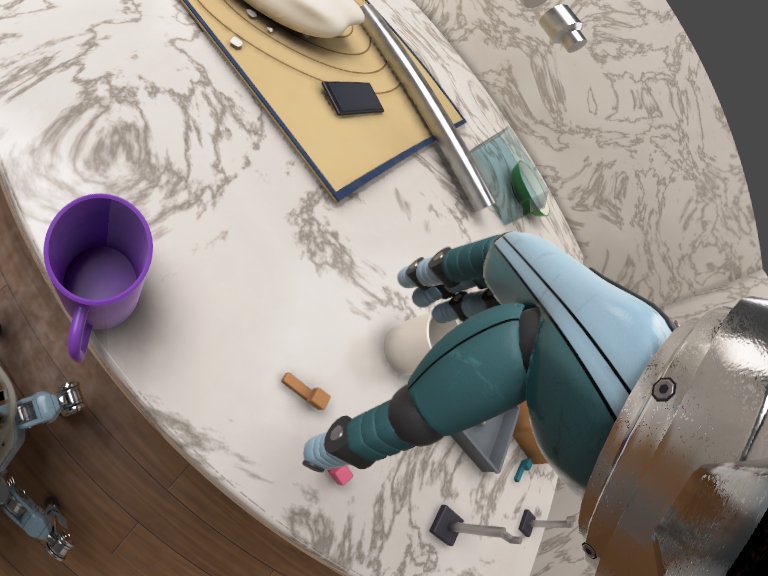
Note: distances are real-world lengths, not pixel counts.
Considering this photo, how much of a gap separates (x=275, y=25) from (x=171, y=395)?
66.4 cm

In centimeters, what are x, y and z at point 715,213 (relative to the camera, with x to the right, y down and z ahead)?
(153.0, -34.4, 110.0)

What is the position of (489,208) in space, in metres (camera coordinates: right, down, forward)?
(0.281, -0.212, 0.899)

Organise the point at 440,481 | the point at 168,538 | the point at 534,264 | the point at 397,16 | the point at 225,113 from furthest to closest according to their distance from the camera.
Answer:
the point at 397,16 → the point at 168,538 → the point at 440,481 → the point at 225,113 → the point at 534,264

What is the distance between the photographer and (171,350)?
0.299 metres

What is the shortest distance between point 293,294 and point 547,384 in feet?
1.253

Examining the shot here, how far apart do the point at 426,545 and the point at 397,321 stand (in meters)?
0.346

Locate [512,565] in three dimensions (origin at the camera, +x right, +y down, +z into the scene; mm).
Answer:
(261, 564, 532)

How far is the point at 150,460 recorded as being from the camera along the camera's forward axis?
766mm

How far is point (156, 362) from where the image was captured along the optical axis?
28.4 cm

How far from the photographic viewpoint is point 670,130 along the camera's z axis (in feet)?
3.447

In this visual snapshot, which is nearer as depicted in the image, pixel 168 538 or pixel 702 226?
pixel 168 538

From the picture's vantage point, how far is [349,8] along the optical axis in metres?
0.557

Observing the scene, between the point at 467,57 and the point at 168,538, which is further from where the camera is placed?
the point at 467,57

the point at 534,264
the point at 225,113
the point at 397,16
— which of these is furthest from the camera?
the point at 397,16

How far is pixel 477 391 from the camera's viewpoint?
7.7 centimetres

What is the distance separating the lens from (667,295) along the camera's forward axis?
1.435 metres

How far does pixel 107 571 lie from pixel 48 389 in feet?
1.758

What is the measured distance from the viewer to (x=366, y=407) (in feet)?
1.436

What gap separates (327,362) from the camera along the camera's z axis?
1.380ft

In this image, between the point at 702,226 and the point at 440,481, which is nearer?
the point at 440,481

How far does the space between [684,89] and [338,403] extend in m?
1.687

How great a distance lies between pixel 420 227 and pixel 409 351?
0.276 meters
